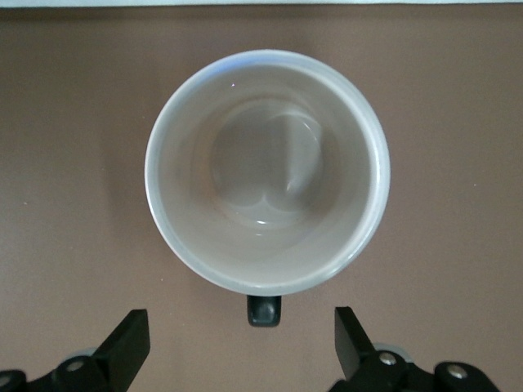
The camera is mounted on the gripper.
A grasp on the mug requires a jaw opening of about 9.4 cm.
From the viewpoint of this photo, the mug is 20.7 cm away.
